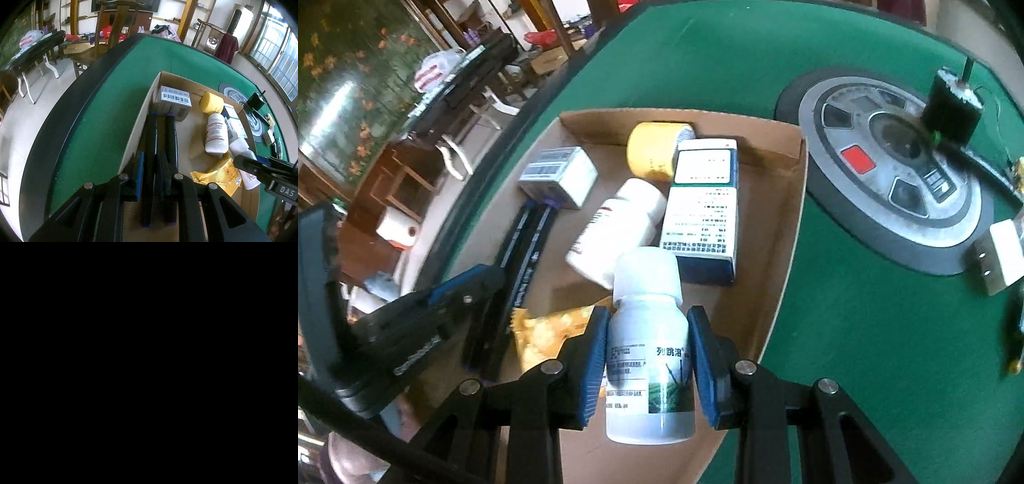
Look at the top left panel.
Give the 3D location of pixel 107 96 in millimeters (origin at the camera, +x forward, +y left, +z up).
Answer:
(176, 70, 50)

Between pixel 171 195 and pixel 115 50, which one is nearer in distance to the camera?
pixel 171 195

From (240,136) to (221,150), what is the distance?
0.039 meters

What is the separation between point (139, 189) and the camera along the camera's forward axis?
6.8 centimetres

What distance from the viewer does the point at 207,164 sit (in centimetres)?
13.2

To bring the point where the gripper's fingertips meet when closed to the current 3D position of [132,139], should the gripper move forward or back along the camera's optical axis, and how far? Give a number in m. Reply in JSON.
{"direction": "back", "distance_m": 0.025}

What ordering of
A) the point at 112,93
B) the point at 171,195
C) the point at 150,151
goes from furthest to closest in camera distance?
the point at 112,93 → the point at 150,151 → the point at 171,195

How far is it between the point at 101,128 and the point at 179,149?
10.6 centimetres

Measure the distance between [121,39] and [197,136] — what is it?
2.039 m

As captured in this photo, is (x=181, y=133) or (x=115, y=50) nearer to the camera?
(x=181, y=133)

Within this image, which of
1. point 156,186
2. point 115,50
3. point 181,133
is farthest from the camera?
point 115,50

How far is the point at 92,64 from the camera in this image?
20.9 centimetres

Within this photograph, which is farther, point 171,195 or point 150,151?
point 150,151

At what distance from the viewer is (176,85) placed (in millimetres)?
187

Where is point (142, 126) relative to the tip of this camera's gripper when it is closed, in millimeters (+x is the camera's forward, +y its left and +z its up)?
(3, 8, 35)

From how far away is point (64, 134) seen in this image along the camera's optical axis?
0.379 feet

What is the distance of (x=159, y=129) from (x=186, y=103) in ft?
0.162

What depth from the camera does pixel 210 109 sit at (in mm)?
166

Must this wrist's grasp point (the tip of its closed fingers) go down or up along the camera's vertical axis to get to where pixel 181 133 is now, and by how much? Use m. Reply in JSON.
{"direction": "up", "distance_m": 0.025}

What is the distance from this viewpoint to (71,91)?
15.5 centimetres

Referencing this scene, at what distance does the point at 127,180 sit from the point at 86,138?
92 millimetres

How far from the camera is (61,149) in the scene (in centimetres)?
10.5

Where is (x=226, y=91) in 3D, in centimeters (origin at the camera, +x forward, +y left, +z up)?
(28.2, -23.5, 10.7)

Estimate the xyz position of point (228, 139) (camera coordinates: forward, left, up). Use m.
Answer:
(0.135, -0.112, -0.019)

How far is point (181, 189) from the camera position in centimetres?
6.3

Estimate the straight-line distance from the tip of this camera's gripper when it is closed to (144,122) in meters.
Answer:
0.042

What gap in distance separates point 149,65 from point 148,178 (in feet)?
0.834
